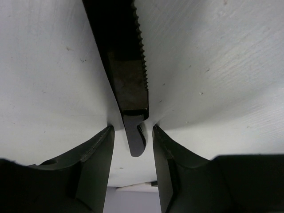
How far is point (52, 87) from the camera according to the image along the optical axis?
0.10 meters

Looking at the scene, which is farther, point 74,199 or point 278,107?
point 278,107

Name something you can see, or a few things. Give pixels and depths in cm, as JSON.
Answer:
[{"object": "black serrated knife", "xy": [126, 66], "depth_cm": 7.9}]

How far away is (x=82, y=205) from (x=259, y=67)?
0.10m

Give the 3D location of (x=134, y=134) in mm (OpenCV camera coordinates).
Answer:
(-5, 20, 142)

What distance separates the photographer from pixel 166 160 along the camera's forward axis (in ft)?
0.25

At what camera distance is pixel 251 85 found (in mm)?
96

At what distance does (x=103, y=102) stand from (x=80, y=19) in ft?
0.19

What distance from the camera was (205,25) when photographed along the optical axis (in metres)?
0.07

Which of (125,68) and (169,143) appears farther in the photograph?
(169,143)

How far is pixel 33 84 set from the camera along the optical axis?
95 millimetres

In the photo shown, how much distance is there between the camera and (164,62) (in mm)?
81

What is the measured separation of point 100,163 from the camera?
0.320ft

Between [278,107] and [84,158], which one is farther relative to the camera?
[278,107]

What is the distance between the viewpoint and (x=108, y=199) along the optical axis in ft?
1.91

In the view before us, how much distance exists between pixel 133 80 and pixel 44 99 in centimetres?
6.1

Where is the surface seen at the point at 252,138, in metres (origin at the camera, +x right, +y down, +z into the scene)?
(0.110, 0.028, 0.168)

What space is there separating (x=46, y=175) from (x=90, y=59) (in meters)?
0.05
